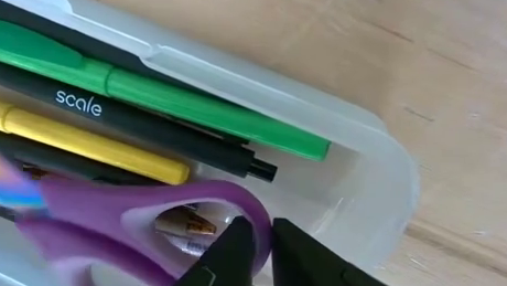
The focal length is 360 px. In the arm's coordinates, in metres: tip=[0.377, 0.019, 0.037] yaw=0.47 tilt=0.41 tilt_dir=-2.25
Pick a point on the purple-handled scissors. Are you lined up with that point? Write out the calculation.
Purple-handled scissors: at (117, 239)
Going straight down, the gripper lands at: (289, 176)
Gap right in the image ≈ -0.049 m
Gap up in the image ≈ -0.011 m
Image right, in the arm's axes = (cos(yaw), sin(yaw)) = (cos(0.47), sin(0.47)) = (0.892, 0.453)
Image up, in the arm's axes = (-sin(yaw), cos(yaw)) = (-0.453, 0.892)
Move = gap right · image right + gap up · image up = -0.049 · (0.892, 0.453) + (-0.011) · (-0.453, 0.892) = (-0.039, -0.032) m
New position = tip + move = (0.377, 0.019) + (-0.039, -0.032) = (0.338, -0.013) m
Distance to move = √((-0.039)² + (-0.032)²) = 0.050 m
Lined up (within 0.02 m)? 0.050 ≥ 0.02, so no
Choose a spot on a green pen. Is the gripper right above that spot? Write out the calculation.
Green pen: at (138, 84)
Going straight down, the gripper lands at: (289, 176)
Gap right in the image ≈ -0.050 m
Gap up in the image ≈ 0.037 m
Image right, in the arm's axes = (cos(yaw), sin(yaw)) = (cos(0.47), sin(0.47)) = (0.892, 0.453)
Image up, in the arm's axes = (-sin(yaw), cos(yaw)) = (-0.453, 0.892)
Move = gap right · image right + gap up · image up = -0.050 · (0.892, 0.453) + 0.037 · (-0.453, 0.892) = (-0.061, 0.010) m
New position = tip + move = (0.377, 0.019) + (-0.061, 0.010) = (0.316, 0.029) m
Distance to move = √((-0.061)² + 0.010²) = 0.062 m
Lined up (within 0.02 m)? 0.062 ≥ 0.02, so no
